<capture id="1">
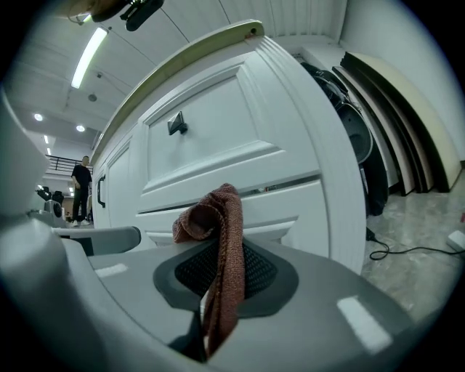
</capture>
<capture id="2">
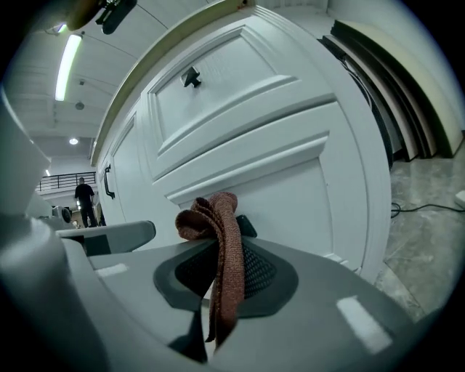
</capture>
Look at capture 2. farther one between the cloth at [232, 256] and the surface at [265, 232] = The surface at [265, 232].
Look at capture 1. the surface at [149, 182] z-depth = 169mm.
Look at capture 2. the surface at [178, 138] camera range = 147mm.
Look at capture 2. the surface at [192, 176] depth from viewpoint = 142mm.
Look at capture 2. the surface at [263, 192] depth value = 121mm.
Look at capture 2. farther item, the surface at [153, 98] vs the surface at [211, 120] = The surface at [153, 98].
